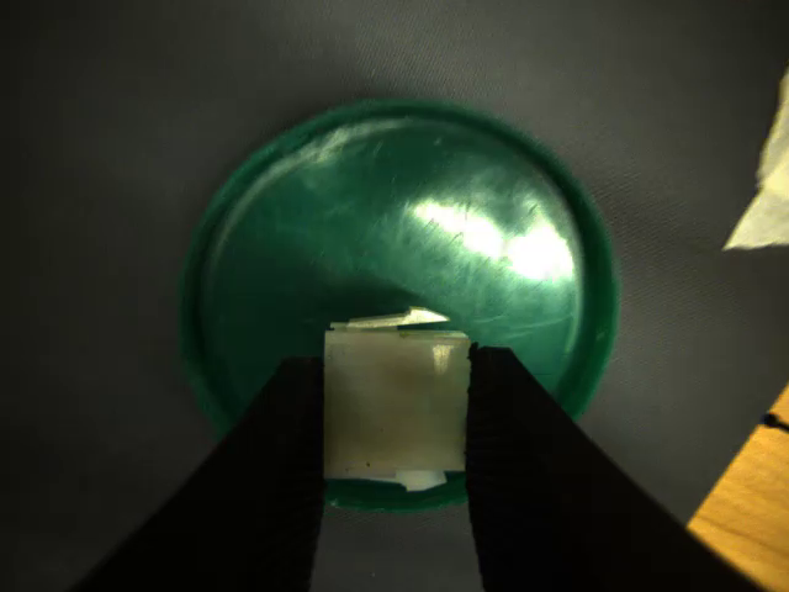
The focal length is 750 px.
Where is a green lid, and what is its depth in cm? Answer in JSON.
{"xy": [371, 221], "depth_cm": 15.9}
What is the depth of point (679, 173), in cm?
16.7
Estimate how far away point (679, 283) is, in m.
0.173
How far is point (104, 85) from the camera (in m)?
0.151
